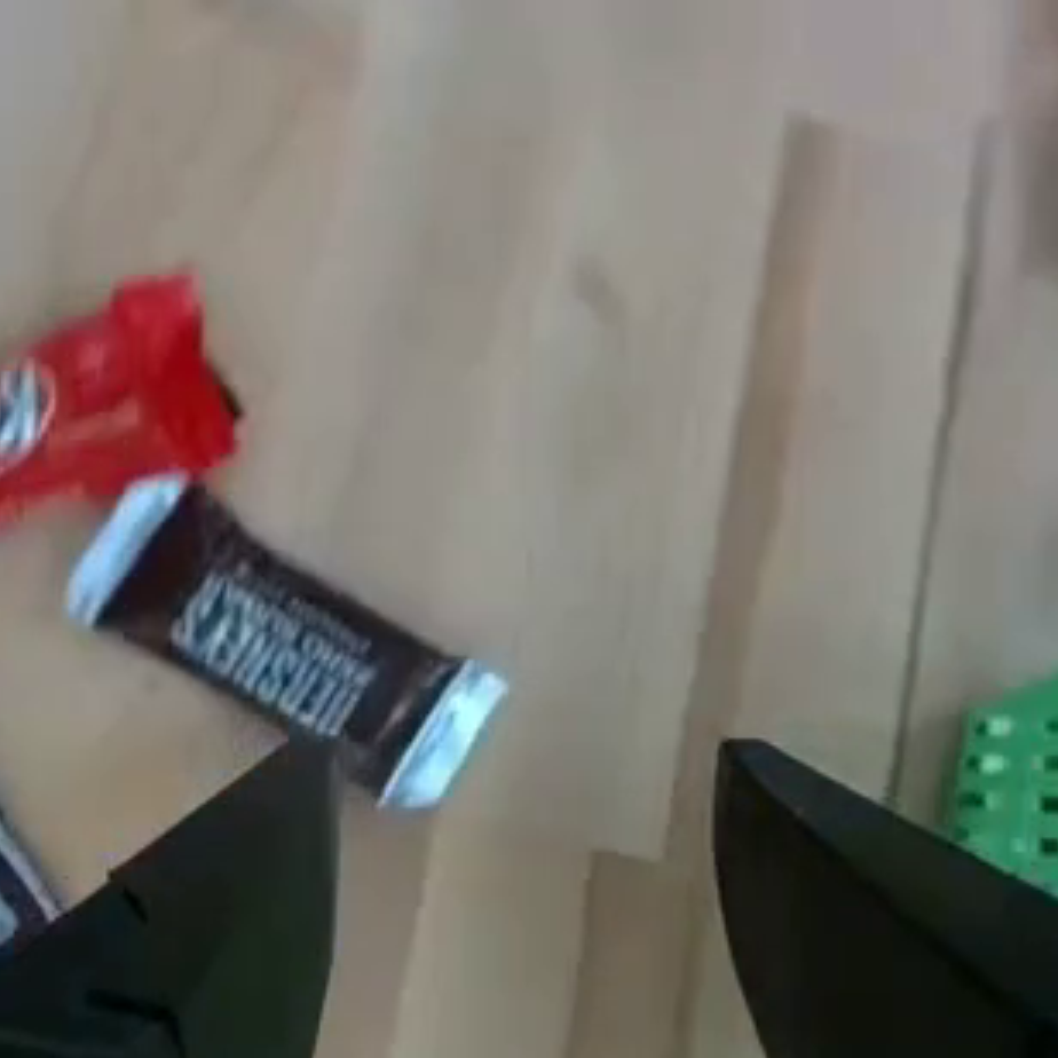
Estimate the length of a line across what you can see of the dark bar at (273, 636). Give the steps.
Real size ≈ 7.7 cm
Endpoints: (96, 529), (469, 755)
Apparent size = √((469 - 96)² + (755 - 529)²) = 436 px
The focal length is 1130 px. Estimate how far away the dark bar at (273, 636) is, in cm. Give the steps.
Depth = focal length × real size / apparent size = 1130 × 7.7 / 436 = 20.0 cm
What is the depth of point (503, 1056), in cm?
20.4
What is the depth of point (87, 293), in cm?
20.5
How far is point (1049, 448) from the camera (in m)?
0.234
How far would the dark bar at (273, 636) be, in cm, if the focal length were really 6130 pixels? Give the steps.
Depth = focal length × real size / apparent size = 6130 × 7.7 / 436 = 108.3 cm
